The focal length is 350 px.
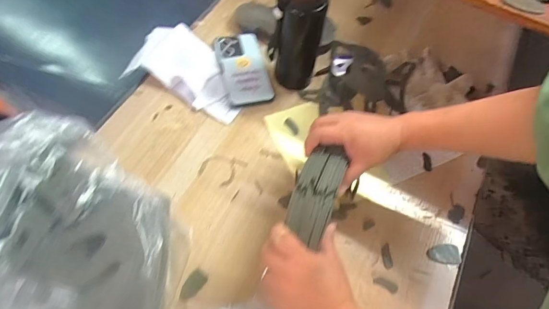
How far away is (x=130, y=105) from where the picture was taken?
2.055ft

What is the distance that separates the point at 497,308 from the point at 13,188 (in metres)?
1.31

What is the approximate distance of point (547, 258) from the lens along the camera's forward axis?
1285 mm

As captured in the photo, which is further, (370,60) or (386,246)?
(370,60)

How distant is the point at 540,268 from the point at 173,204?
1.35 metres

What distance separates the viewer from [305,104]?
65.2cm

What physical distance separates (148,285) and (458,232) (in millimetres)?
450

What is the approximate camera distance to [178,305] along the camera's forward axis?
465mm

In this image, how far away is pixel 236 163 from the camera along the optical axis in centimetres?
58.3

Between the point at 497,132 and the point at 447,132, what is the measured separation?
0.05 m

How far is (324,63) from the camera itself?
0.72 m

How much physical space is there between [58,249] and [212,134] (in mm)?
298

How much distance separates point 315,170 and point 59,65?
0.83 metres

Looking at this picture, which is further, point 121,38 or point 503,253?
point 503,253

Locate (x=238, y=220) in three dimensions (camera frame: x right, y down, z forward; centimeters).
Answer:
(-5.5, 10.1, 54.1)

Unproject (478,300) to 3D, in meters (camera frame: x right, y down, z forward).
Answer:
(0.665, 0.477, 1.157)

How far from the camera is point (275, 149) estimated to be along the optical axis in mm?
598

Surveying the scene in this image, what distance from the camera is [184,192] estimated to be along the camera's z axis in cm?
56.0

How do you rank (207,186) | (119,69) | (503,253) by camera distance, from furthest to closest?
(503,253) → (119,69) → (207,186)

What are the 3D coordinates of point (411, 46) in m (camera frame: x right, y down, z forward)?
(0.305, -0.240, 0.785)

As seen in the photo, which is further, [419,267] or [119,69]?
[119,69]

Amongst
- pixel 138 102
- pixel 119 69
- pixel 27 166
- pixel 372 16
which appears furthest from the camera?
pixel 119 69

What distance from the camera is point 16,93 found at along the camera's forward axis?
1.00 meters
